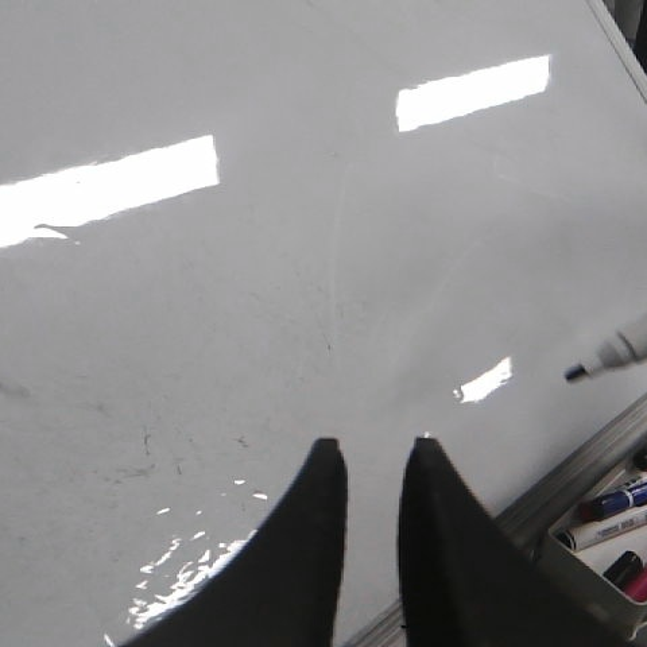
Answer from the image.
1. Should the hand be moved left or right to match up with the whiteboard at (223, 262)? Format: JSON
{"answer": "left"}
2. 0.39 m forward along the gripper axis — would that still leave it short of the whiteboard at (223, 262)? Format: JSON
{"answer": false}
